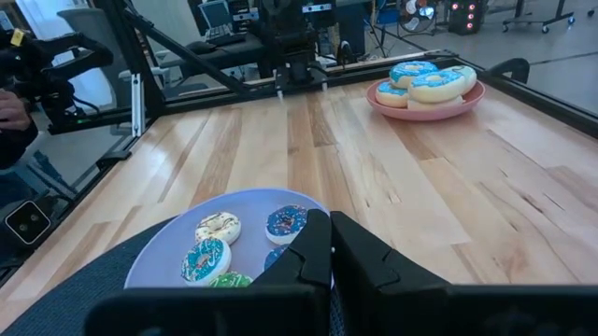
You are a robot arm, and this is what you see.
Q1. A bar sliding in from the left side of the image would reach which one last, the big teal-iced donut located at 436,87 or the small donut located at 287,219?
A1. The big teal-iced donut

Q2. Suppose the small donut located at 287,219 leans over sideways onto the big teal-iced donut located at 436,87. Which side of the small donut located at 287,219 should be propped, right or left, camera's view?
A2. Right

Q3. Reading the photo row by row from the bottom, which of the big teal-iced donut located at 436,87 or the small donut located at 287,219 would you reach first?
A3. The small donut

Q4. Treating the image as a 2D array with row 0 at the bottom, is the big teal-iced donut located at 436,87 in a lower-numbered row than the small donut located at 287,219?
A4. No

